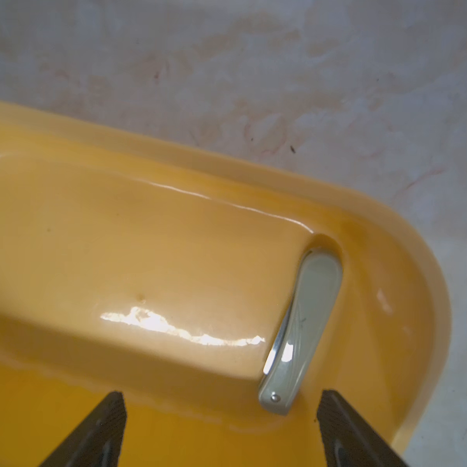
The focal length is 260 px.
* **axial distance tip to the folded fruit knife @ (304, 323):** 0.043 m
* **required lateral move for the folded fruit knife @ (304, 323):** Right
